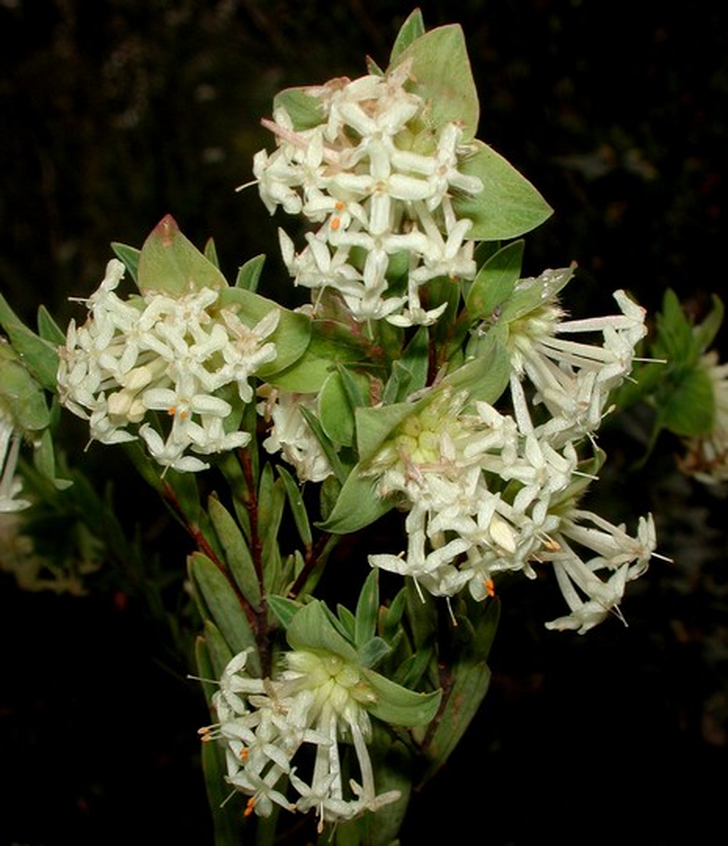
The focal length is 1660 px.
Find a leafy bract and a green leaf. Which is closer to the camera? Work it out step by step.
Leafy bract: at (498, 198), depth ≈ 19.1 cm
Green leaf: at (464, 688), depth ≈ 21.7 cm
Compare the depths: 19.1 < 21.7
Closer: leafy bract
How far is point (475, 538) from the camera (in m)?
0.182
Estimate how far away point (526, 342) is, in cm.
20.0
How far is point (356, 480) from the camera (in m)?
0.190
